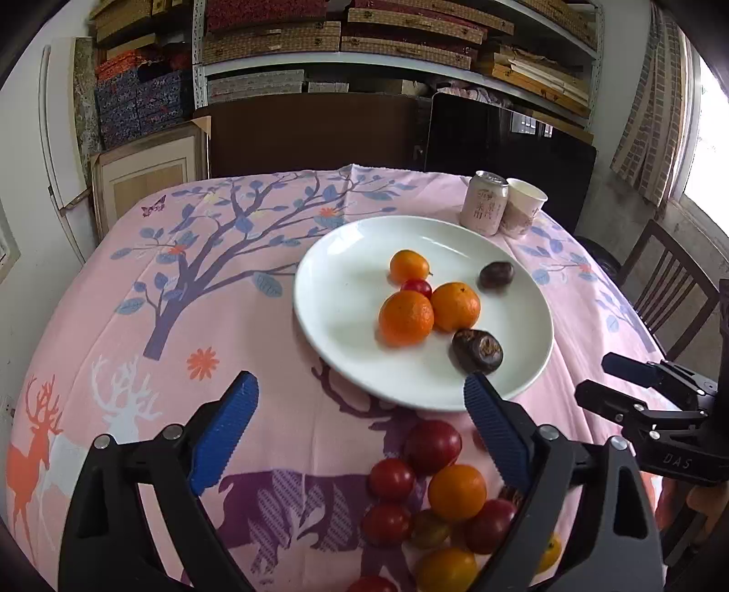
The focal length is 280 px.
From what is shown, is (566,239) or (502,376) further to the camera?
(566,239)

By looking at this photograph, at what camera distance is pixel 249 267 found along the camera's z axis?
303 millimetres

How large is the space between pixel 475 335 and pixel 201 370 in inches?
9.17

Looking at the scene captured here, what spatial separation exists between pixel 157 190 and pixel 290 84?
26.82 inches

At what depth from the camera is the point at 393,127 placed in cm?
95.1

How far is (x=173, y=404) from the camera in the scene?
0.180m

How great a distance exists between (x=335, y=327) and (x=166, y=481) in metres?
0.196

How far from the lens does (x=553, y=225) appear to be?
441 mm

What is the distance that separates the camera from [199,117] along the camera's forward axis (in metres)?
0.767

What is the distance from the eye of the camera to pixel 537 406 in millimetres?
202

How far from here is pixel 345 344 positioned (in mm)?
229

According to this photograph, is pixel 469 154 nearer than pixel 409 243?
No

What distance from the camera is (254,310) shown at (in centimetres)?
25.8

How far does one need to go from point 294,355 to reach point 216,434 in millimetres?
156

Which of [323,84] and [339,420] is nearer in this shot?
[339,420]

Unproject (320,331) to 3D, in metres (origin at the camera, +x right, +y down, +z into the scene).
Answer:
(-0.031, 0.025, 0.219)

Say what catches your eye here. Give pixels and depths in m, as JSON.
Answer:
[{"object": "tabletop", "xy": [228, 292], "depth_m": 0.273}]

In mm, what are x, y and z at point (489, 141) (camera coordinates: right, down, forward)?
(519, -641, 914)
